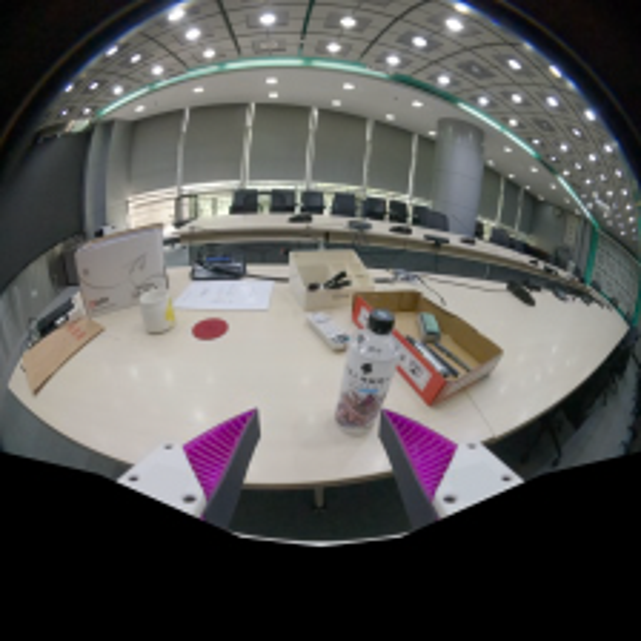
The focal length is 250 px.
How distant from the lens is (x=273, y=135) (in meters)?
4.256

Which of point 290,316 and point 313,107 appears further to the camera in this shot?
point 313,107

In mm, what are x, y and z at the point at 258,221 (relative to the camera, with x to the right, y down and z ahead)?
(-574, -885, 2105)

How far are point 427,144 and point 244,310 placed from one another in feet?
24.335

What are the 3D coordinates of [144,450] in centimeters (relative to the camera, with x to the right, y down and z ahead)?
(-24.8, 18.4, 24.2)

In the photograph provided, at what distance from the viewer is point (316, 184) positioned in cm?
514.3

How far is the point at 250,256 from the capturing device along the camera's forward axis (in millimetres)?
2082

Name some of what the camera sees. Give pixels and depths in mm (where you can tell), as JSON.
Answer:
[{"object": "red round coaster", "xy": [210, 330], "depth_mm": 524}, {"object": "open cardboard box", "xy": [444, 350], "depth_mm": 499}, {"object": "clear plastic bottle", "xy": [364, 376]}, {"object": "pale table", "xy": [258, 364], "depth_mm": 444}, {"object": "white sign", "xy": [118, 264], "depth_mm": 501}, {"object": "white box", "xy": [324, 276]}]

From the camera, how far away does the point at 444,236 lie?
2644 mm

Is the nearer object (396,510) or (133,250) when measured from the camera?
(133,250)

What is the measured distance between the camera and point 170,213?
425.2 centimetres

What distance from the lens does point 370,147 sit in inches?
196.81

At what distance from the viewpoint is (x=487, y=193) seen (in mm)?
5419

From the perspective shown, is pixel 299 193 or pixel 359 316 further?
pixel 299 193

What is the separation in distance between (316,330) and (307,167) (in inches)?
217.50

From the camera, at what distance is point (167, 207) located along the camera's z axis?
13.686ft

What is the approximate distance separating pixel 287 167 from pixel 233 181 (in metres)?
1.230

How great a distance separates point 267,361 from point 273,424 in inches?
5.76
